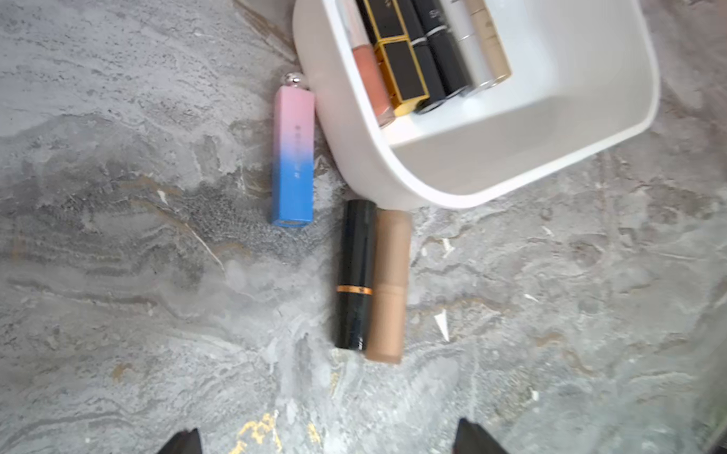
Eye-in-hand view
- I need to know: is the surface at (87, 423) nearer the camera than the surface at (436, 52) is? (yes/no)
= yes
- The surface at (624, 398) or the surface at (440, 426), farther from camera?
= surface at (624, 398)
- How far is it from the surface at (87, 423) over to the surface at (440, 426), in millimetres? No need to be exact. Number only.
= 191
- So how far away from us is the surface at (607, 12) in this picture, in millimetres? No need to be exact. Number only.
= 275
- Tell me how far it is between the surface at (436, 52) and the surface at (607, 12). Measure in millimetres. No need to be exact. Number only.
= 136
